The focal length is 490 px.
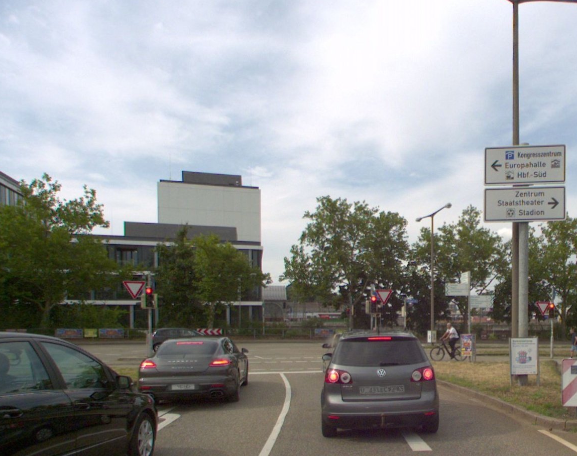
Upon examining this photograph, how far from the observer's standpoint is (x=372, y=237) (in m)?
42.8

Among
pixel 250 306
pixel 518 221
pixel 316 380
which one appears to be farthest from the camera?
pixel 250 306

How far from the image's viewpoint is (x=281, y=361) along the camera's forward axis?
23.3 metres

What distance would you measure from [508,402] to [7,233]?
134 ft

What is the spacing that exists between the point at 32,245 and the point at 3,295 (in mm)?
6241

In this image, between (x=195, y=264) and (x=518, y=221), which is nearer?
(x=518, y=221)

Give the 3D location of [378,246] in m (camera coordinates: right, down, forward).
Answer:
(8.93, 1.62, 47.87)

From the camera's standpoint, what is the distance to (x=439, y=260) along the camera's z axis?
44.6 m

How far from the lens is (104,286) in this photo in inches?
1684

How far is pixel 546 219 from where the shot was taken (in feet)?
34.5

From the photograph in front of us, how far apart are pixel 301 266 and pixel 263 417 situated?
3770cm

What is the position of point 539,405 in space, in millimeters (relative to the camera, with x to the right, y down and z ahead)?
(4277, 2918, 7346)

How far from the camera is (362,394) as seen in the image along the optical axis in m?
6.42

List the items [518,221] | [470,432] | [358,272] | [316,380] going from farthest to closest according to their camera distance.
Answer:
[358,272], [316,380], [518,221], [470,432]

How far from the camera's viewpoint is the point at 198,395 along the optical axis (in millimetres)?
9907

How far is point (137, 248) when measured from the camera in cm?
6480

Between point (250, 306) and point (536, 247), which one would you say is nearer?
point (536, 247)

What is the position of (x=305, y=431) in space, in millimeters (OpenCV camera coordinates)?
(237, 3027, 7214)

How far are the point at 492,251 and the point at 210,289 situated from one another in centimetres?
2548

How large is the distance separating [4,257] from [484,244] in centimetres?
4079

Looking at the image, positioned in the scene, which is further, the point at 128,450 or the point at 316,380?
the point at 316,380

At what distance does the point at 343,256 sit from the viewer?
1728 inches

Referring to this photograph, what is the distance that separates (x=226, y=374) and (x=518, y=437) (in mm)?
6066
